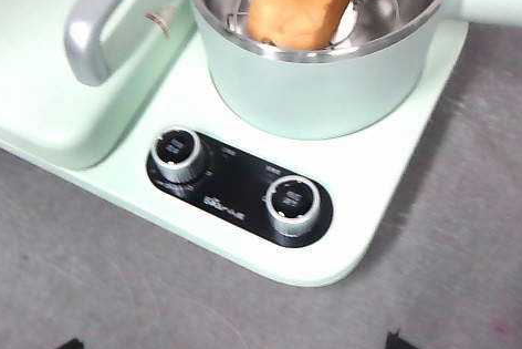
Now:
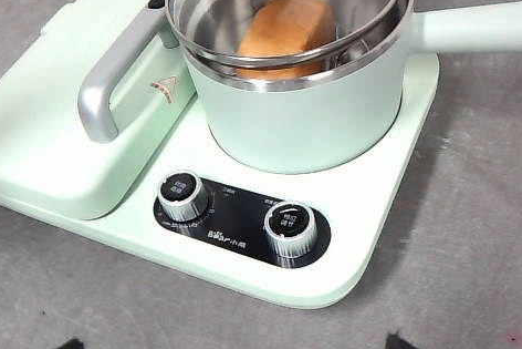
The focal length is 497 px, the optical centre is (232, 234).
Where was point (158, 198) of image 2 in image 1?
[152, 154]
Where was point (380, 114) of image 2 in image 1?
[401, 84]
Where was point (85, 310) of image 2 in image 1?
[70, 259]
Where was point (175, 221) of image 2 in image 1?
[169, 181]
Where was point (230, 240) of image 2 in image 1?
[227, 210]
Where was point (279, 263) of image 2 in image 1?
[277, 240]
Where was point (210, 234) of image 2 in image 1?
[207, 200]
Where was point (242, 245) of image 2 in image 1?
[240, 216]
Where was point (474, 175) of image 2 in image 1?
[486, 149]
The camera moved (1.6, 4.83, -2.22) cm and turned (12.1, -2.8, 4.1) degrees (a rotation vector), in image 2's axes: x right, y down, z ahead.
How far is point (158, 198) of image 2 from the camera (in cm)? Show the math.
Same point in image 1: (152, 154)
Lens distortion: small
With the camera's turn undone = (152, 154) rotated by (-12.1, 2.8, -4.1) degrees = (176, 265)
Disparity in y = 265 − 198 = 67 px
Pixels from centre = 265 − 234 = 31 px
Depth = (focal length × move down − pixels from centre × move ahead) ÷ disparity = (497 × 4.83 − 31 × (-2.22)) ÷ 67 = (2400.51 − (-68.82)) ÷ 67 = 2469.33 ÷ 67 = 36.9 cm
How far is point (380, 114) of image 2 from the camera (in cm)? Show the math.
Same point in image 1: (401, 84)
Lens distortion: small
With the camera's turn undone = (401, 84) rotated by (-12.1, 2.8, -4.1) degrees = (414, 179)
Disparity in y = 179 − 114 = 65 px
Pixels from centre = 179 − 234 = -55 px
Depth = (focal length × move down − pixels from centre × move ahead) ÷ disparity = (497 × 4.83 − (-55) × (-2.22)) ÷ 65 = (2400.51 − 122.1) ÷ 65 = 2278.41 ÷ 65 = 35.1 cm
